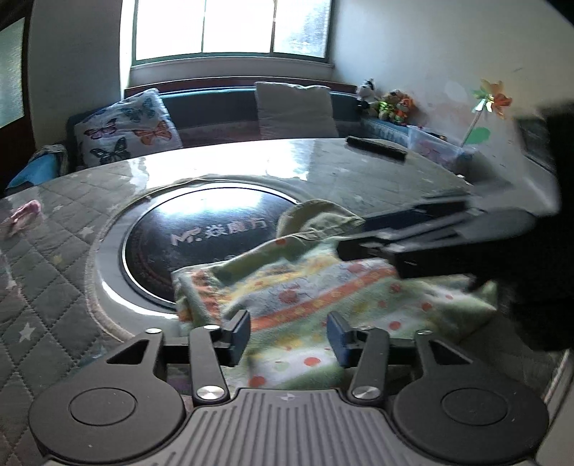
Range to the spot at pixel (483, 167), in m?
1.323 meters
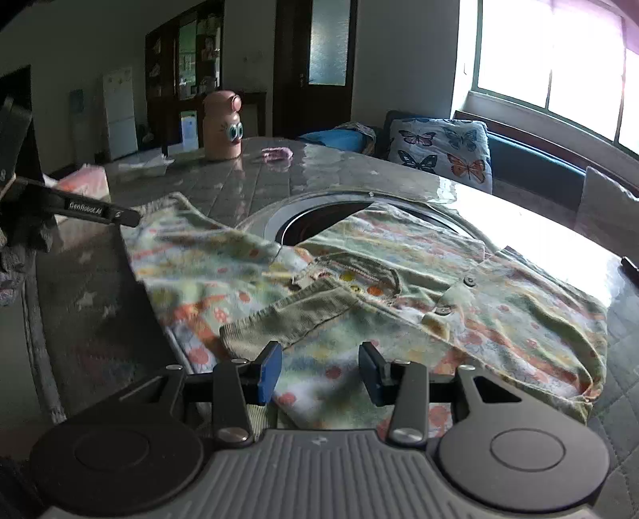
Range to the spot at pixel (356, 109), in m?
2.012 meters
